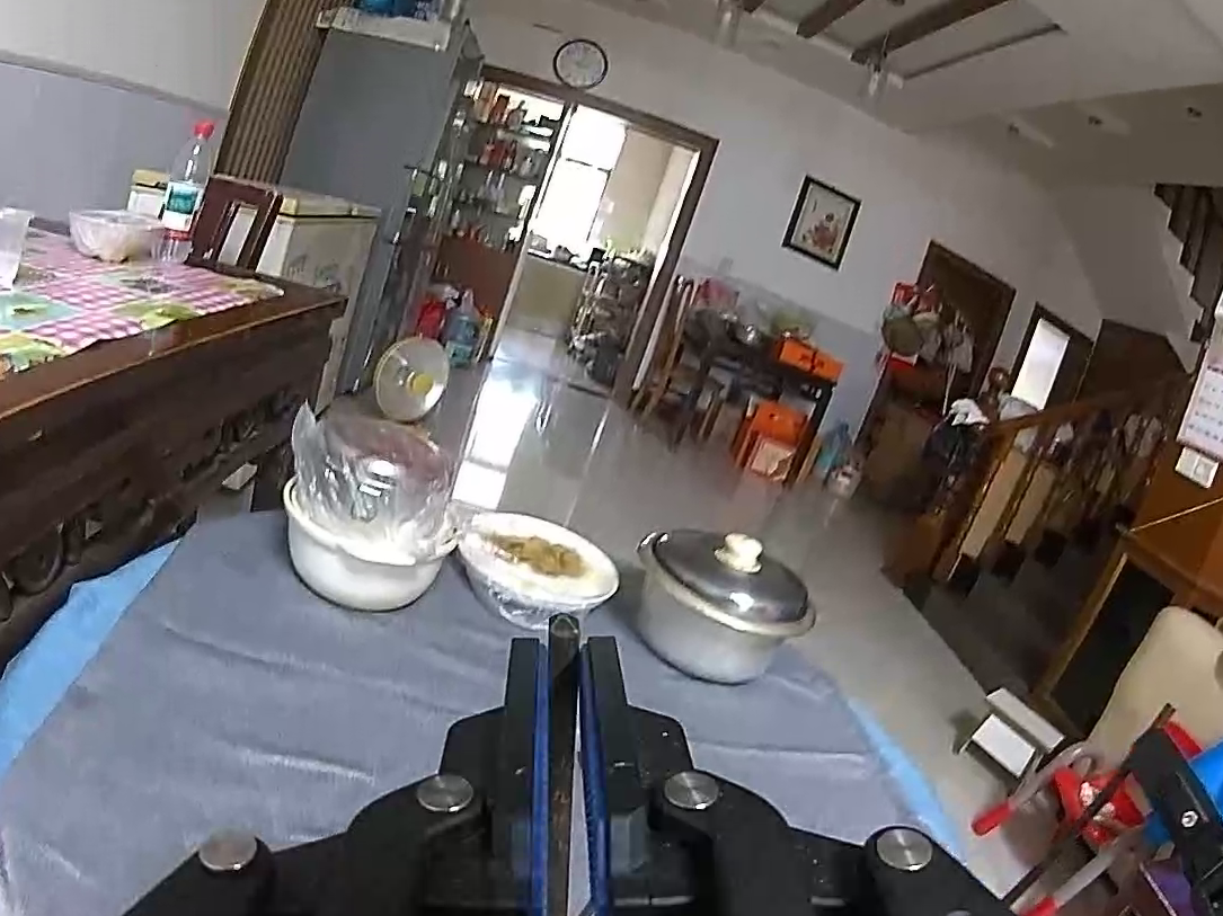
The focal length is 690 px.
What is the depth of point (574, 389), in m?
4.906
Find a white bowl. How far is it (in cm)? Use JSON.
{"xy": [361, 583], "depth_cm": 63.3}
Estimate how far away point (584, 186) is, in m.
4.803
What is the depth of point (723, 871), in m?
0.066
